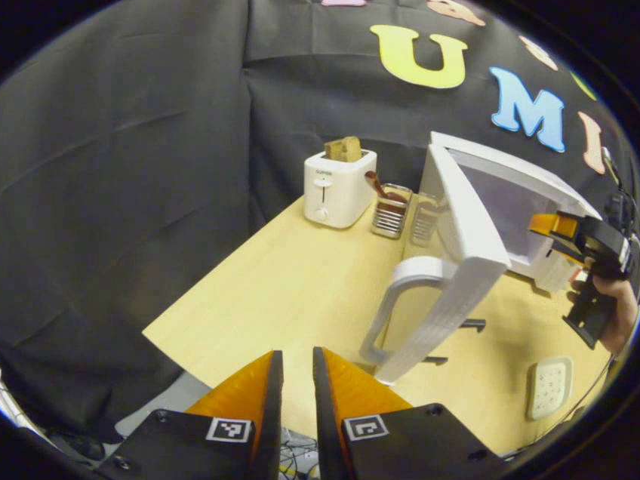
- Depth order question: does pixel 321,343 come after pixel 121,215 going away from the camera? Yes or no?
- no
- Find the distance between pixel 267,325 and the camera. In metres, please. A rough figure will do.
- 0.34 m
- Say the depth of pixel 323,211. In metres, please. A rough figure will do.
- 0.55 m
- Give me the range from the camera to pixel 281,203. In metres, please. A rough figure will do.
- 1.04 m
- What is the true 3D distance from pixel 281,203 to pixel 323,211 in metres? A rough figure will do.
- 0.52 m
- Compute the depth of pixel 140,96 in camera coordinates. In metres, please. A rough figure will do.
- 0.36 m
